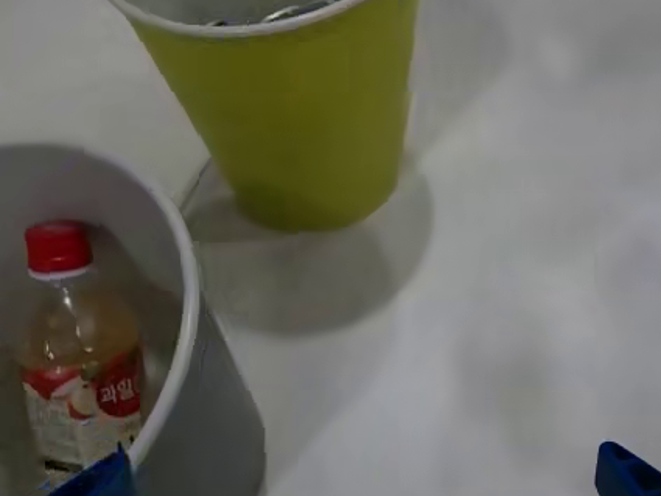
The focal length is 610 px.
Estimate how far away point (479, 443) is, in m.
0.431
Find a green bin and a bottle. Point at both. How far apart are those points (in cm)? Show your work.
Green bin: pixel (290, 90), depth ≈ 36.4 cm
Bottle: pixel (75, 353), depth ≈ 33.8 cm
Difference across the image ≈ 19.3 cm
Depth difference = 36.4 - 33.8 = 2.6 cm
Total distance = √(difference across the image² + depth difference²) = √(19.3² + 2.6²) = 19.5 cm
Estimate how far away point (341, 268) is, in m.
0.504
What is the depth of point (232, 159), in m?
0.449
